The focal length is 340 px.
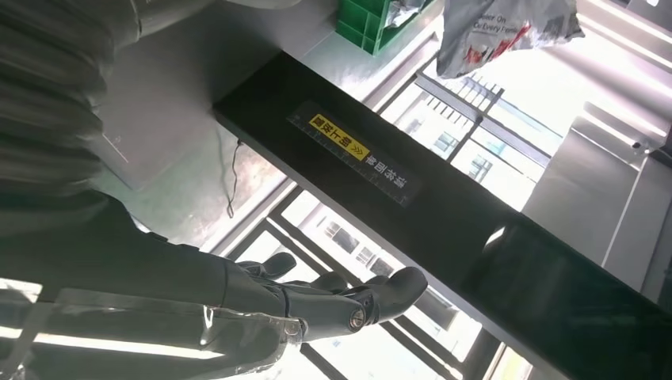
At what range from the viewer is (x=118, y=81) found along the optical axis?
1.025 ft
